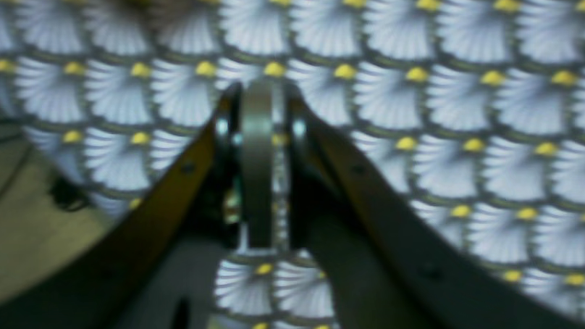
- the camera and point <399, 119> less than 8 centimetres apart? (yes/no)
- No.
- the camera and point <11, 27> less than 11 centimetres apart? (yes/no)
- No.
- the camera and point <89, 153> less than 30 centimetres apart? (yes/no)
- Yes.
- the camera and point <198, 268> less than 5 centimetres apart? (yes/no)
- No.
